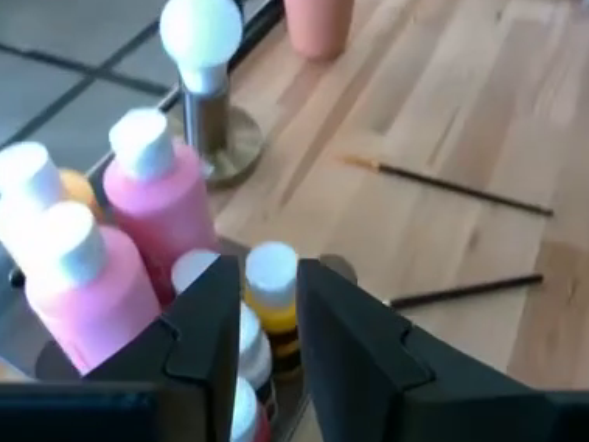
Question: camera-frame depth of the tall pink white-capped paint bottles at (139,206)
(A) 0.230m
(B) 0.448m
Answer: A

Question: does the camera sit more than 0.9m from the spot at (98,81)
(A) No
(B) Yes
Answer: B

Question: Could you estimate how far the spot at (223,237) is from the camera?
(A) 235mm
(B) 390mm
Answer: B

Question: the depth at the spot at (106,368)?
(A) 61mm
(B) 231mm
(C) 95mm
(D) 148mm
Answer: A

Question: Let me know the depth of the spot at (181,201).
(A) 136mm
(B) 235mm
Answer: B

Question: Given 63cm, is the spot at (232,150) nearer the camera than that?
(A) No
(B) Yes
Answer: B

